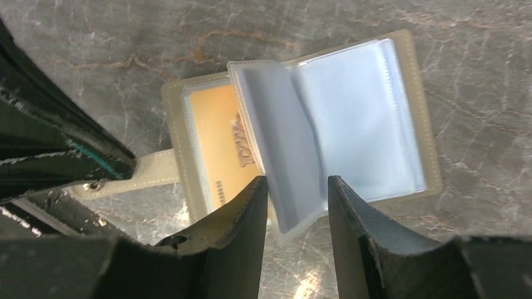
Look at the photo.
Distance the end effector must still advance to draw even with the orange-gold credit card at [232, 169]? 0.024 meters
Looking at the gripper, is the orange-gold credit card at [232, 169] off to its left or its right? left
